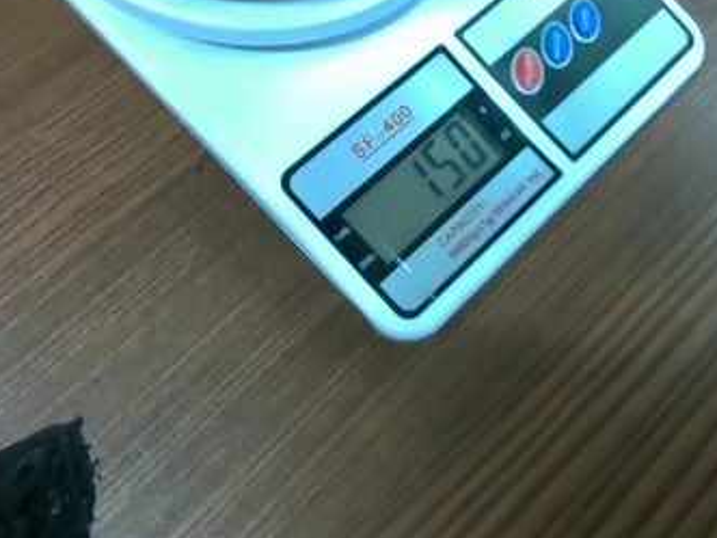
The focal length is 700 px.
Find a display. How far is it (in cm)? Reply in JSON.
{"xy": [454, 160], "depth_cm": 21.2}
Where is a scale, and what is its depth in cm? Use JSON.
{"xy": [415, 87], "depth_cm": 21.4}
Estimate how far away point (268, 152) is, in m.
0.201
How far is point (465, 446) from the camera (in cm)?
20.7
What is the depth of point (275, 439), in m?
0.201
